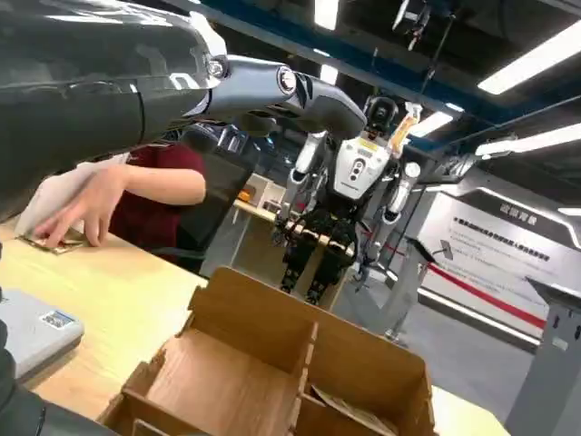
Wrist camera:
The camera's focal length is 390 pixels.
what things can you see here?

there's a brown divided box, a light wood table, a person's arm, a white and black robot, a dark robot arm, a grey device and some ceiling lights.

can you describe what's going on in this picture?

it's a tilted view of a workspace with an open compartment box by a table, someone in a dark red top reaching over the table, and a humanoid-looking robot standing in the background.

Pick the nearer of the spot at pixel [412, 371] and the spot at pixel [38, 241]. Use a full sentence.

Comparing the spot at pixel [412, 371] and the spot at pixel [38, 241], the smaller distance from the camera belongs to the spot at pixel [412, 371].

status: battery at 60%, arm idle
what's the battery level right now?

60%

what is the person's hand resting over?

the light wood table

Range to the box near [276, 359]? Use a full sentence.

Along the camera's viewing axis, the box near [276, 359] is 32.2 centimeters out.

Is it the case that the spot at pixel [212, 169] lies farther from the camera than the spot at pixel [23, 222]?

yep

